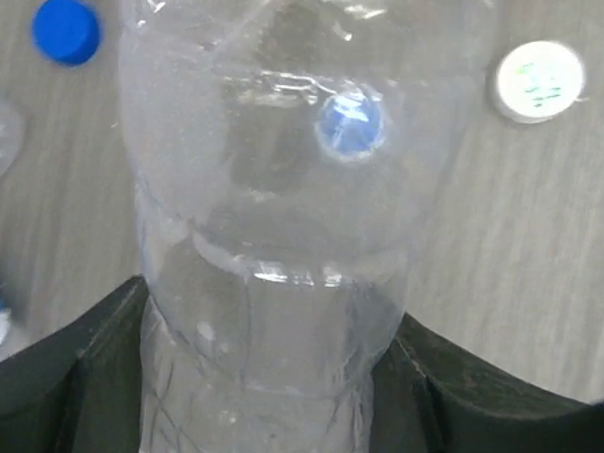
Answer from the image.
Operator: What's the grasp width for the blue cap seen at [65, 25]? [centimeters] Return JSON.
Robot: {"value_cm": 3.2}
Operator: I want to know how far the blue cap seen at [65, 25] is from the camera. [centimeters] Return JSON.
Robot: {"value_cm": 26.4}
